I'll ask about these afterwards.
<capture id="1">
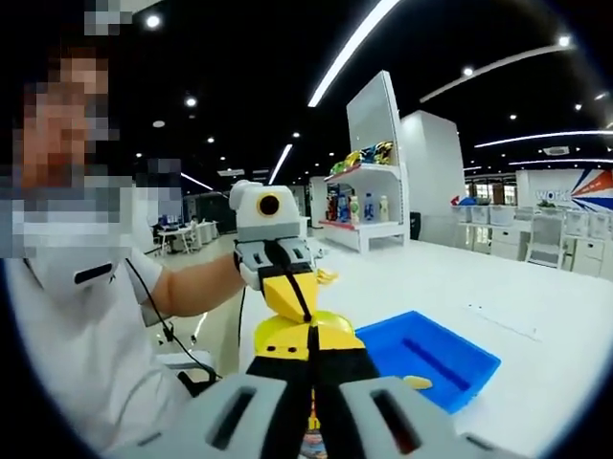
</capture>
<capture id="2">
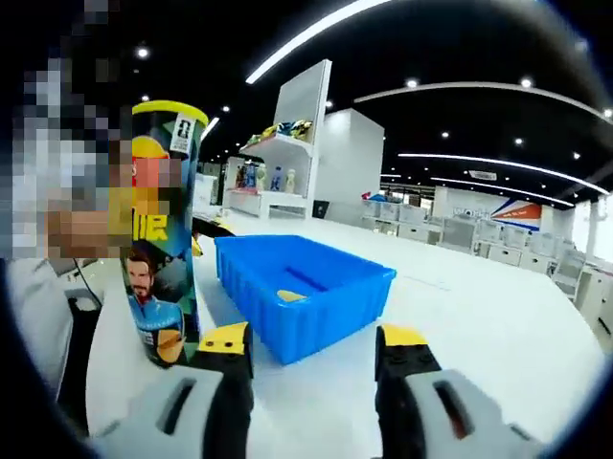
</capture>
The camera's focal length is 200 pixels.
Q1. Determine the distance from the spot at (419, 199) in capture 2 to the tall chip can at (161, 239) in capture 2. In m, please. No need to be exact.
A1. 6.7m

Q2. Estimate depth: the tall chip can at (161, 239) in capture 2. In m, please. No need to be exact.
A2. 0.1m

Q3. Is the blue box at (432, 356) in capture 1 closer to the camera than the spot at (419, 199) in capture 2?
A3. yes

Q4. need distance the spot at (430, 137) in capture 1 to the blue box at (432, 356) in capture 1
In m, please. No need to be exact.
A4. 3.2m

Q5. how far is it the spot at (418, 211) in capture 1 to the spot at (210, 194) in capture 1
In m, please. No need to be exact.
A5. 5.8m

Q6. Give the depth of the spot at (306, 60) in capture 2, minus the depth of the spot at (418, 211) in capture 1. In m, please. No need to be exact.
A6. -0.7m

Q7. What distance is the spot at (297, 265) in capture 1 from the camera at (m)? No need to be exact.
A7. 0.2m

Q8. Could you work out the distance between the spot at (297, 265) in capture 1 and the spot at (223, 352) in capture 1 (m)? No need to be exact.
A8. 1.7m

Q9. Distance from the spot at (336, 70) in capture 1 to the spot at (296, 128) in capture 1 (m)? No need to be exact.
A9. 2.3m

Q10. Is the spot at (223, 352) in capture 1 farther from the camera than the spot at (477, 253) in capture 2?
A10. no

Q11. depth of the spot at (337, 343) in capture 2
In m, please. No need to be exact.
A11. 0.2m

